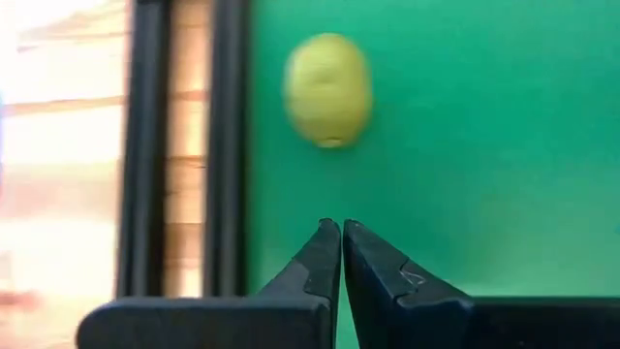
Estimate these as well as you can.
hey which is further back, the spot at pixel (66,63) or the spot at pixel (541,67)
Probably the spot at pixel (66,63).
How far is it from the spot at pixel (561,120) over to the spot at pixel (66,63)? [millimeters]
It's about 335 millimeters.
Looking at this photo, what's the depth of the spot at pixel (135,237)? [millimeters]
It's 198 millimeters away.
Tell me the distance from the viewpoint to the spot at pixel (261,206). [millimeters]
It's roughly 198 millimeters from the lens.
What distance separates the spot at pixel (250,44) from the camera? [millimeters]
It's roughly 209 millimeters from the lens.
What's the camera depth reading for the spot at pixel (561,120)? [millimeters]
177 millimeters.
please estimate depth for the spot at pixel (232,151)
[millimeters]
Roughly 194 millimeters from the viewpoint.
